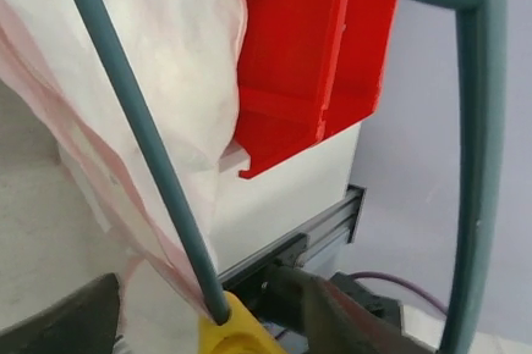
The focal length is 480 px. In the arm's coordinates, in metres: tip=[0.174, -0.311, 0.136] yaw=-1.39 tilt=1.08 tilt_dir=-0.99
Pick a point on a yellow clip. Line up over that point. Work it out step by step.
Yellow clip: at (239, 344)
Going straight down, the gripper lands at: (182, 272)
Offset right in the image ≈ -0.006 m (measured parallel to the ground, though from here the point appears right of the landing spot)
Offset up in the image ≈ -0.015 m
Image right, in the arm's axes = (cos(yaw), sin(yaw)) = (cos(-1.39), sin(-1.39)) = (0.180, -0.984)
Image up, in the arm's axes = (-sin(yaw), cos(yaw)) = (0.984, 0.180)
Move = offset right × image right + offset up × image up = -0.006 × (0.180, -0.984) + (-0.015) × (0.984, 0.180) = (-0.016, 0.003) m
Goal = tip + move = (0.174, -0.311) + (-0.016, 0.003) = (0.158, -0.308) m
Distance to move = √((-0.016)² + 0.003²) = 0.016 m
Lined up before moving (within 0.02 m)? 0.016 < 0.02, so yes
